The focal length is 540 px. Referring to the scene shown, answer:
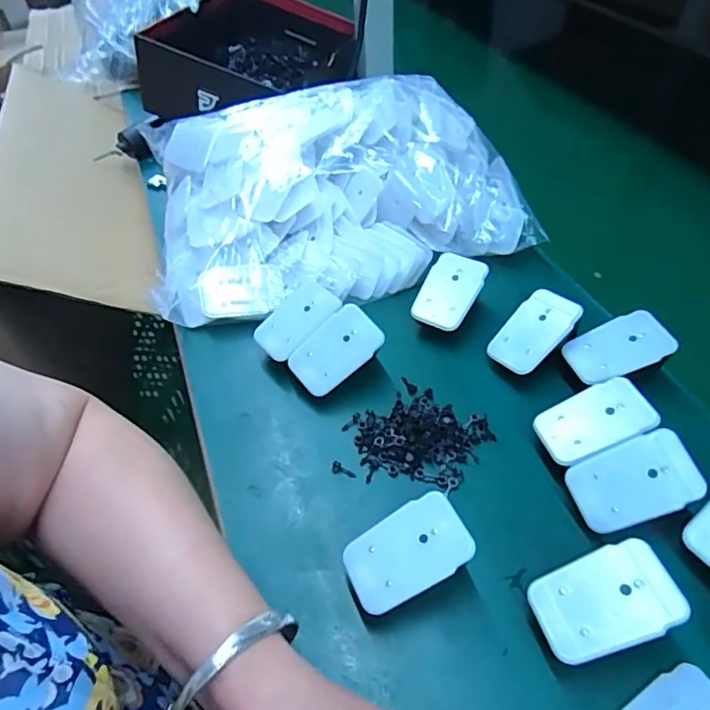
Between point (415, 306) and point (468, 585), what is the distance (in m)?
0.217

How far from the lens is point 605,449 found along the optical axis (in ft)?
1.100

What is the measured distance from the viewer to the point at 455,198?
48.5cm

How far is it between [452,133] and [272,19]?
15.74 inches

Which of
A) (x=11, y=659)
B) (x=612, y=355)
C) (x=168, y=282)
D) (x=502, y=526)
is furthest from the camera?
(x=168, y=282)

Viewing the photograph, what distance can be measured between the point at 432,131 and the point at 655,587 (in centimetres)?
40.8

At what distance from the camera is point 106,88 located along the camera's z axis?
0.825m

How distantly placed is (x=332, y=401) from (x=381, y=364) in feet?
0.172

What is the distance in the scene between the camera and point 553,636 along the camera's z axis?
278 millimetres

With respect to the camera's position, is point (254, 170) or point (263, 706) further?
point (254, 170)

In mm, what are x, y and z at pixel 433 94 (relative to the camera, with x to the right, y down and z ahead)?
(78, -258, 536)

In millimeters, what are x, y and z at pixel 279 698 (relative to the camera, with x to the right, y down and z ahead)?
(-30, 136, 214)

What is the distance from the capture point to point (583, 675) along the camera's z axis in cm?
28.5

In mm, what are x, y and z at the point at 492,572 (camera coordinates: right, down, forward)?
(82, 131, 325)

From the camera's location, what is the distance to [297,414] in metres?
0.410

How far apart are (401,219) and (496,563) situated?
0.314 m

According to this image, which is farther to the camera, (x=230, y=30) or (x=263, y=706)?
(x=230, y=30)

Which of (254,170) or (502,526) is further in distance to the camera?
(254,170)

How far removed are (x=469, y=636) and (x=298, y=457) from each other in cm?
15.8

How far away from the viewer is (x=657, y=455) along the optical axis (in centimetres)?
32.2

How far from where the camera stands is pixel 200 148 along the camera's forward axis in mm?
536

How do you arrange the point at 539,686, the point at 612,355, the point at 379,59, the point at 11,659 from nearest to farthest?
the point at 11,659, the point at 539,686, the point at 612,355, the point at 379,59

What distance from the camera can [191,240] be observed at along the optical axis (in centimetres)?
48.4
